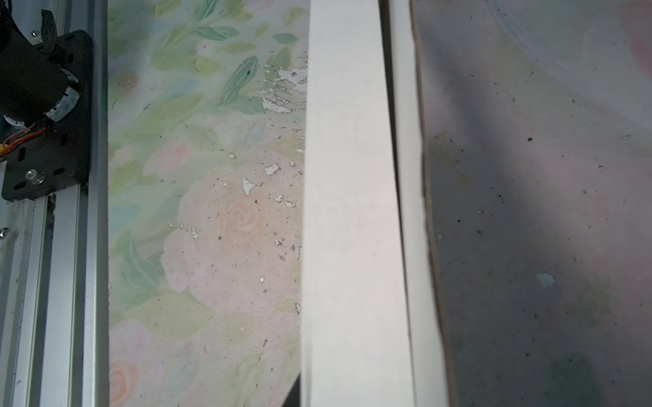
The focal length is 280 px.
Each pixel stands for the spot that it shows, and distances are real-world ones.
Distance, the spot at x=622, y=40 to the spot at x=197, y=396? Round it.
45 cm

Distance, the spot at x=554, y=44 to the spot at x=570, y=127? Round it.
9 cm

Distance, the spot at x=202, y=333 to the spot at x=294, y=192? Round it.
12 cm

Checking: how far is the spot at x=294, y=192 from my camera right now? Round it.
24 cm

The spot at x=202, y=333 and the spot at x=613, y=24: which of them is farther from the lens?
the spot at x=613, y=24

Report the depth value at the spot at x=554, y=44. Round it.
25 cm

